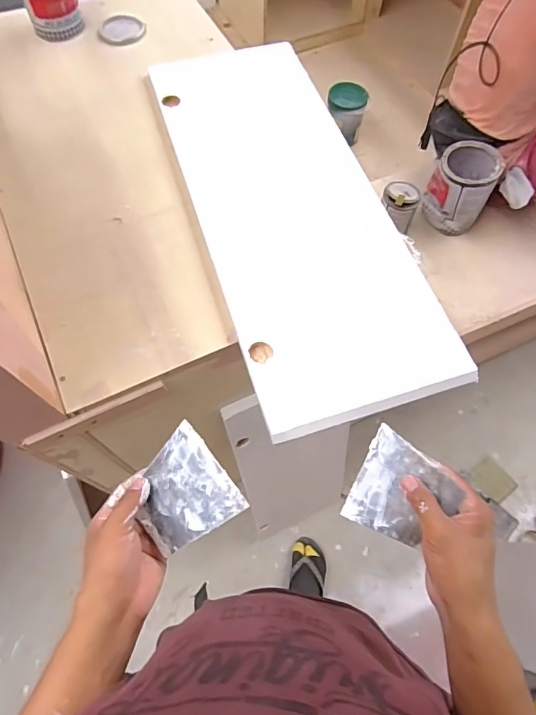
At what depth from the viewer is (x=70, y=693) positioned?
0.360 m

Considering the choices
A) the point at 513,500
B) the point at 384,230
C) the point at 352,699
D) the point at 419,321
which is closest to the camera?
the point at 352,699

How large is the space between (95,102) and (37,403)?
24.68 inches

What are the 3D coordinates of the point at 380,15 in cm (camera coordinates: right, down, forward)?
(57.9, -176.2, 229.1)

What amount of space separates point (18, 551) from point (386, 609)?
1132 millimetres

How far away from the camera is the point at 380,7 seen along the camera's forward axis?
2.274m

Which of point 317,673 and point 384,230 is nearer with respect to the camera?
point 317,673

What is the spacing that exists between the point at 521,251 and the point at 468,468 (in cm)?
74.4

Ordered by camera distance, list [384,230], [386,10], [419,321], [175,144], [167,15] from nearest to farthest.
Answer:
[419,321], [384,230], [175,144], [167,15], [386,10]

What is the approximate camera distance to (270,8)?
6.843 feet

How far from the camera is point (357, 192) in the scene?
734 millimetres

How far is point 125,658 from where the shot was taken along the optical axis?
38.7 centimetres

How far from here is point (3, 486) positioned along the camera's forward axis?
55.75 inches

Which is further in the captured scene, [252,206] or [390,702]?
[252,206]

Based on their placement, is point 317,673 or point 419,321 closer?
point 317,673

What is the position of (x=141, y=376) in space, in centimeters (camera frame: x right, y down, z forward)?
(-17.2, 2.6, 60.4)

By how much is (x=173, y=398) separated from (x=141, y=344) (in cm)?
16.2

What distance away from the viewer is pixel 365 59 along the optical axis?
2186 mm

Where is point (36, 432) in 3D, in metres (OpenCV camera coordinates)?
(-0.292, 0.095, 0.562)

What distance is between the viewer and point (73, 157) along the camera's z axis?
77.6 cm

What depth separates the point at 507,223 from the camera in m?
1.342

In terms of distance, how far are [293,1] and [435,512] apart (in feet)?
8.177

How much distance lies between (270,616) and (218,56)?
963 millimetres
